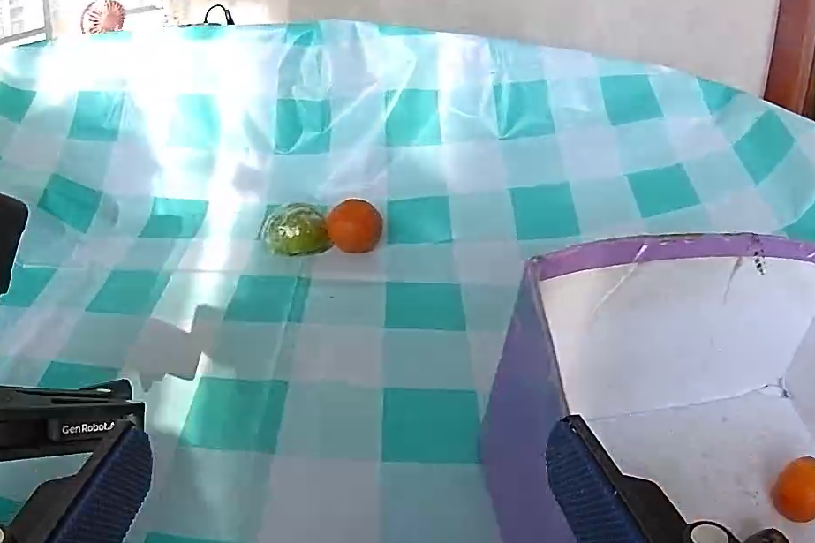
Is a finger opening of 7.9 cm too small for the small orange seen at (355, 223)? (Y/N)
N
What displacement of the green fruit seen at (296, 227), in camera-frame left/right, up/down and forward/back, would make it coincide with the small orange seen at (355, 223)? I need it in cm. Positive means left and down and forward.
[-4.7, -0.2, -0.3]
